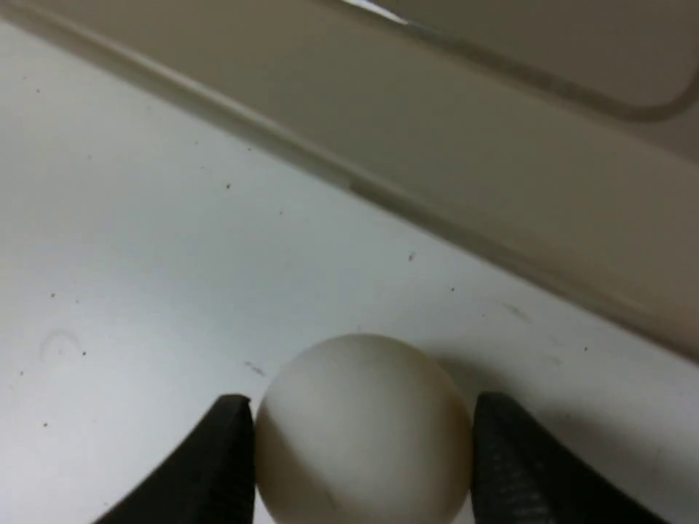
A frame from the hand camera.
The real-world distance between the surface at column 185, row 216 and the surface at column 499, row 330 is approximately 8 centimetres.
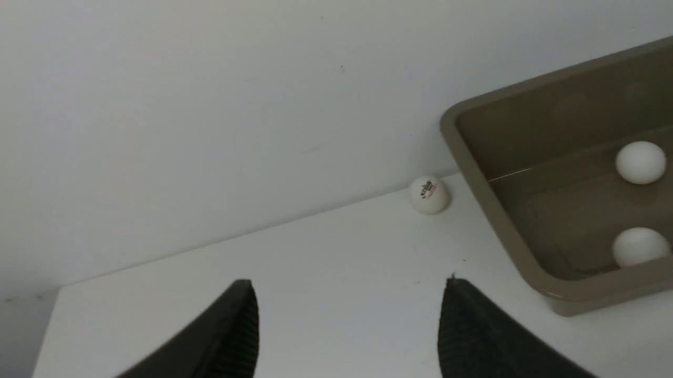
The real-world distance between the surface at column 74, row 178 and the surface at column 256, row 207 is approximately 17 centimetres.
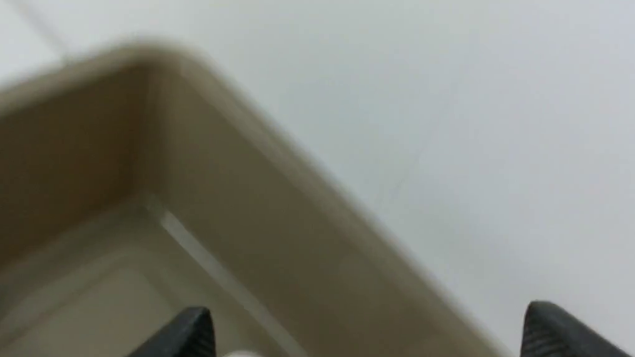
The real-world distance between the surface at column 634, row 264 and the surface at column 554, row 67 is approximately 9 centimetres.
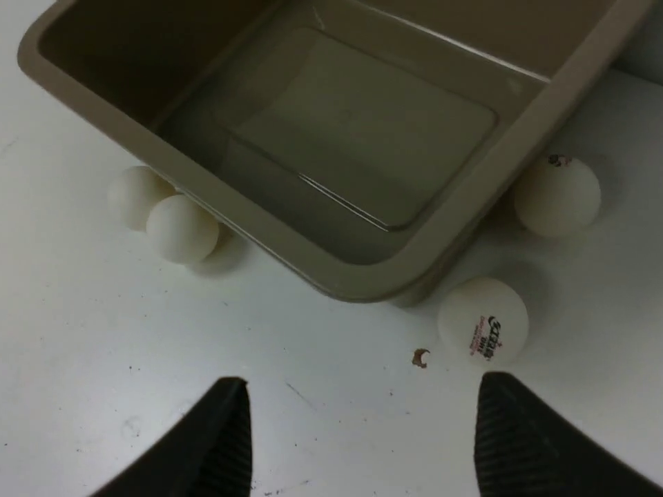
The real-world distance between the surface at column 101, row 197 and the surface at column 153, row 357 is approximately 13 centimetres.
